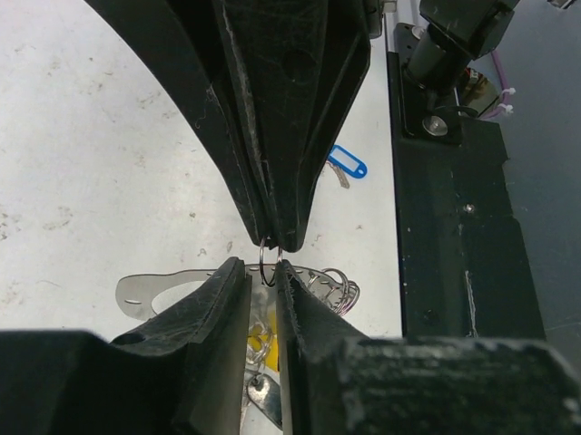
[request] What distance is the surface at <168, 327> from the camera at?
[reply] 3.2 inches
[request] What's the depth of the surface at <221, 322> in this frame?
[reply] 3.4 inches
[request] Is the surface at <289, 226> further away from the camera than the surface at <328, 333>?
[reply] yes
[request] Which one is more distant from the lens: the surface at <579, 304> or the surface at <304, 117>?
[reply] the surface at <579, 304>
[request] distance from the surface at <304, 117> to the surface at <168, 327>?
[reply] 2.4 inches
